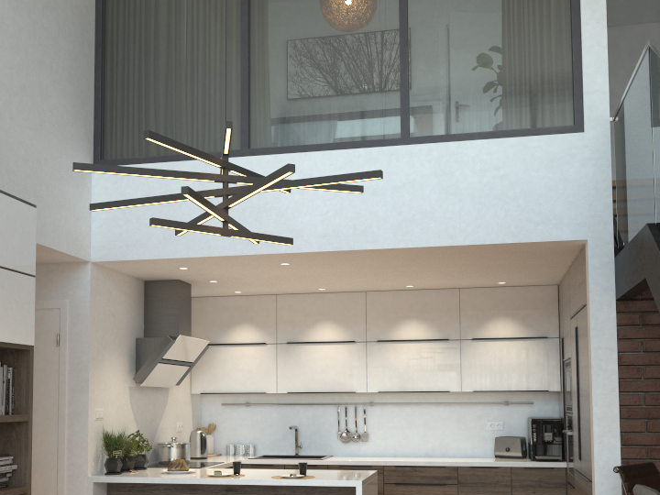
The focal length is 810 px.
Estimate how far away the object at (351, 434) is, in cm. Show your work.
Endpoints: (353, 406), (353, 441)
Physical span ~ 34.0 cm
Span in pixels = 441 - 406 = 35 px
Depth = focal length * physical span / span in pixels = 810 * 34.0 / 35 = 786.9 cm
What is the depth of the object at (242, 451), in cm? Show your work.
Endpoints: (226, 451), (255, 450)
Physical span ~ 28.4 cm
Span in pixels = sqrt((255 - 226)**2 + (451 - 450)**2) = 29 px
Depth = focal length * physical span / span in pixels = 810 * 28.4 / 29 = 793.2 cm
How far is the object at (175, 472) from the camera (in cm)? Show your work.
Endpoints: (159, 473), (195, 472)
Physical span ~ 27.0 cm
Span in pixels = sqrt((195 - 159)**2 + (473 - 472)**2) = 36 px
Depth = focal length * physical span / span in pixels = 810 * 27.0 / 36 = 607.5 cm
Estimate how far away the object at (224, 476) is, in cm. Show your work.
Endpoints: (205, 476), (244, 476)
Physical span ~ 28.0 cm
Span in pixels = 244 - 205 = 39 px
Depth = focal length * physical span / span in pixels = 810 * 28.0 / 39 = 581.5 cm
